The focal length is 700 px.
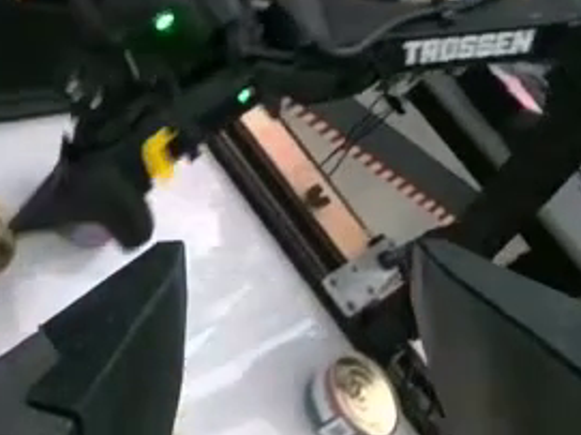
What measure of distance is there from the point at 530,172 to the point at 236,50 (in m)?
0.305

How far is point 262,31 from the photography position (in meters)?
0.475

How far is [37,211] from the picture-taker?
0.485m

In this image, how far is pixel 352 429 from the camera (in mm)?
650

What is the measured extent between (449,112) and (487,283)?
1021mm

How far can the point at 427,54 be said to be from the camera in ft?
1.615

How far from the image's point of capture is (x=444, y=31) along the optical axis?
48.6cm

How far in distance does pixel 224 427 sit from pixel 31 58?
770mm

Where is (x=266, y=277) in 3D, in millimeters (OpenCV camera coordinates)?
(-27, 63, 752)

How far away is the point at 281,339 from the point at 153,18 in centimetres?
38.8

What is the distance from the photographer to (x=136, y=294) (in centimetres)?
8.3

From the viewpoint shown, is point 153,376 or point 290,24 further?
point 290,24

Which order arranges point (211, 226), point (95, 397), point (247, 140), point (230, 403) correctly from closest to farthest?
point (95, 397)
point (230, 403)
point (211, 226)
point (247, 140)

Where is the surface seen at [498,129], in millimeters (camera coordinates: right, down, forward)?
(310, -134, 1068)

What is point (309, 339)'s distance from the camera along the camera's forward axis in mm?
738

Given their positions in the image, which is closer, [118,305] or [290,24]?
[118,305]

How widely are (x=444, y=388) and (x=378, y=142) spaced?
9.914 ft

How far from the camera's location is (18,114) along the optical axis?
25.04 inches

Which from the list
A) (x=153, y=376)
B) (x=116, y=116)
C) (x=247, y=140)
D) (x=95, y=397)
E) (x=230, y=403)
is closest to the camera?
(x=95, y=397)

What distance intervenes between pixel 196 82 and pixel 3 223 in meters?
0.183

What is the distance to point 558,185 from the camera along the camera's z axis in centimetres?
62.6

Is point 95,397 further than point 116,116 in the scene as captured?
No

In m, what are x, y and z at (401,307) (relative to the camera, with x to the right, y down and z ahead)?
(0.114, 0.093, 0.751)
